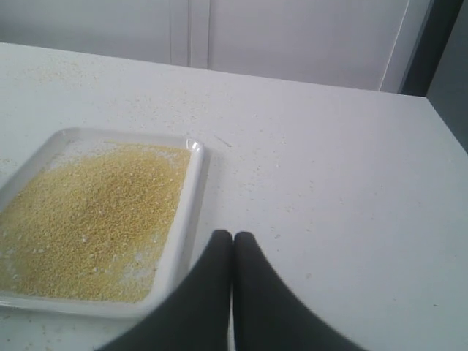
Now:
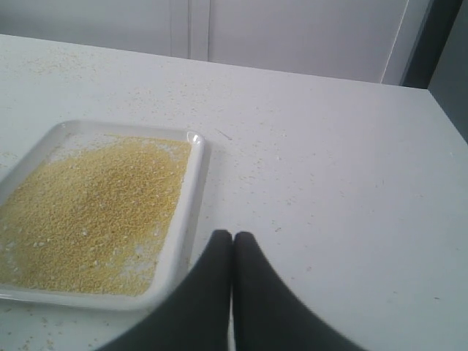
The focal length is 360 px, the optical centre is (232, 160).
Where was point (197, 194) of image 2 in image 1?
[196, 201]
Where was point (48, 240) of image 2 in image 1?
[48, 247]
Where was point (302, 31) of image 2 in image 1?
[300, 39]
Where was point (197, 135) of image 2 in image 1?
[196, 142]
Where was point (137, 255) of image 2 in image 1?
[136, 262]
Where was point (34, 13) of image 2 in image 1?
[35, 22]
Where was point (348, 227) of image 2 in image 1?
[347, 234]
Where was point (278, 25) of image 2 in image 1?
[277, 34]
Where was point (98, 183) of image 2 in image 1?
[97, 190]
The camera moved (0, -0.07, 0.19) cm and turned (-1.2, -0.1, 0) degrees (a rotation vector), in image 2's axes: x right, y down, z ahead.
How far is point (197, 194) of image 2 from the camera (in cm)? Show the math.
Same point in image 1: (196, 201)
Lens distortion: small
Without the rotation = (196, 201) rotated by (1.2, 0.1, 0) degrees = (197, 193)
Shift in y = 193 - 194 = -1 px, too small to triangulate
Depth by eye ≈ 38.8 cm
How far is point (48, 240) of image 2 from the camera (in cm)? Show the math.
Same point in image 1: (48, 247)
Lens distortion: small
Without the rotation = (48, 247) rotated by (1.2, 0.1, 0) degrees = (50, 239)
Shift in x = 50 - 48 = 2 px, too small to triangulate
Depth by eye ≈ 32.1 cm
